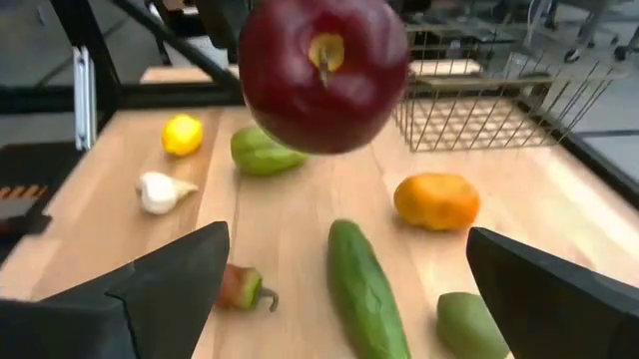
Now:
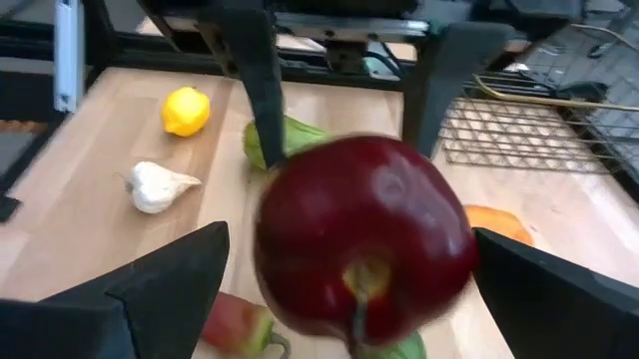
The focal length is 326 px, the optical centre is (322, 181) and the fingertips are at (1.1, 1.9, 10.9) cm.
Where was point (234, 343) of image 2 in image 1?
[228, 294]
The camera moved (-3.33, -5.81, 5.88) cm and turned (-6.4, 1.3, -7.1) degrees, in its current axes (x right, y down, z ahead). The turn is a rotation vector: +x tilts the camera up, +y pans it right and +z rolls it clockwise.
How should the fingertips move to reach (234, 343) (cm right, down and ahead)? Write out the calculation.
Same point in image 1: (228, 294)
Lens distortion: small
Corrected for the turn = (228, 294) rotated by (6.4, -1.3, 7.1) degrees = (212, 243)
Parallax in y = 243 - 343 = -100 px
Pixels from centre = 243 - 181 = 62 px
Depth = (focal length * move down - pixels from centre * move ahead) / parallax = (326 * (-5.81) - 62 * 5.88) / (-100) = (-1894.06 - 364.56) / (-100) = -2258.62 / (-100) = 22.6 cm
Right of the camera ≈ -6.2 cm
Down from the camera ≈ 11.4 cm
From the fingertips = (right, down, depth) - fingertips = (-6.2, 11.4, 22.6) - (1.1, 1.9, 10.9) = (-7.3, 9.5, 11.7) cm
Between the fingers? no
